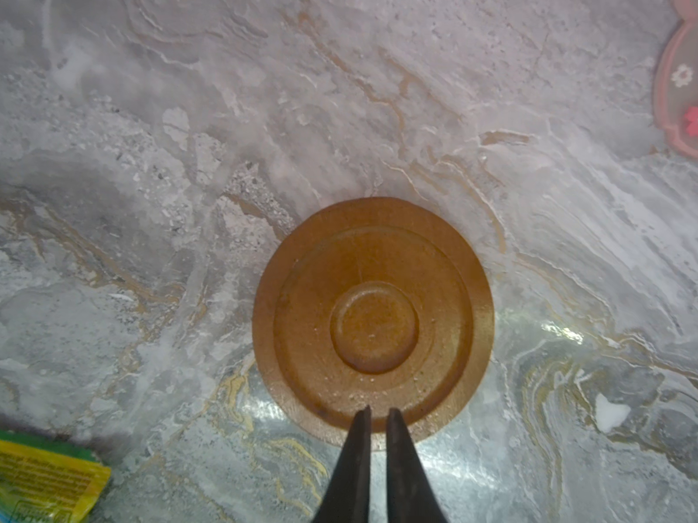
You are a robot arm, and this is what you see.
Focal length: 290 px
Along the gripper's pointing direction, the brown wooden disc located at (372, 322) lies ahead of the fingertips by 4.6 cm.
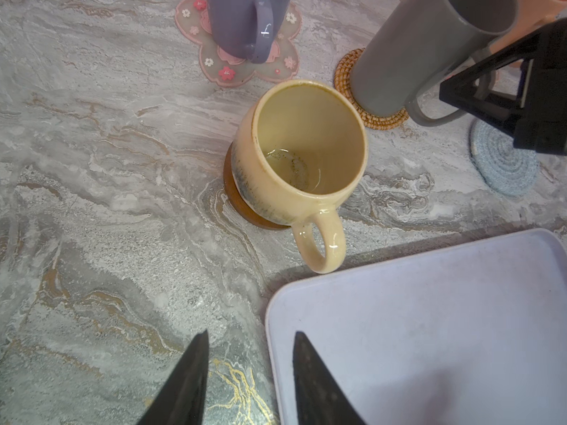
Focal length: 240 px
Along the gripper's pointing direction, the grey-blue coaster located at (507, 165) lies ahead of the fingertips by 23.8 cm.
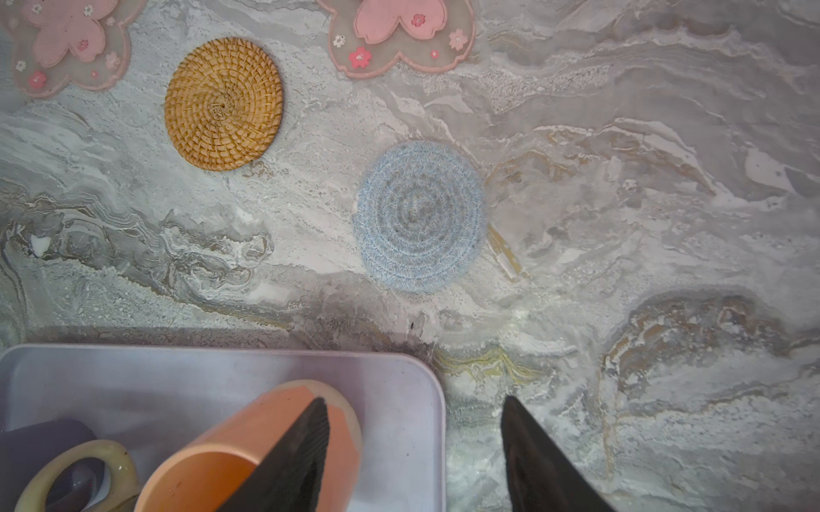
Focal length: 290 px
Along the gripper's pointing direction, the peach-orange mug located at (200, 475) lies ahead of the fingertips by 2.9 cm.
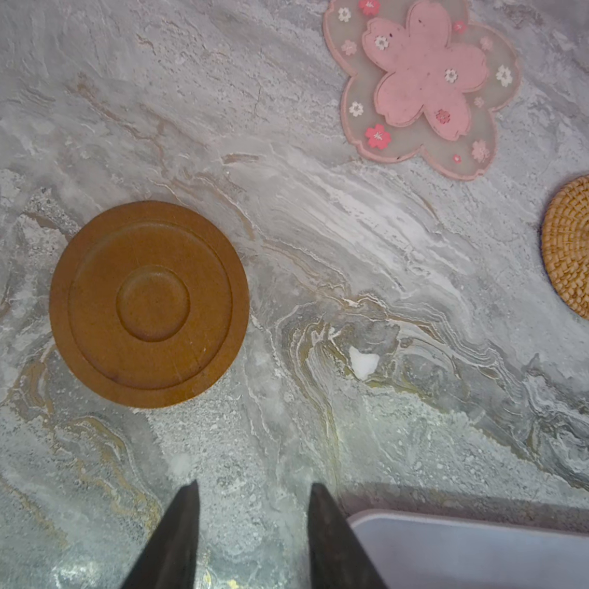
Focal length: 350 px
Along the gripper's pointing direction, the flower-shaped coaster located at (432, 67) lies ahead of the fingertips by 23.6 cm.
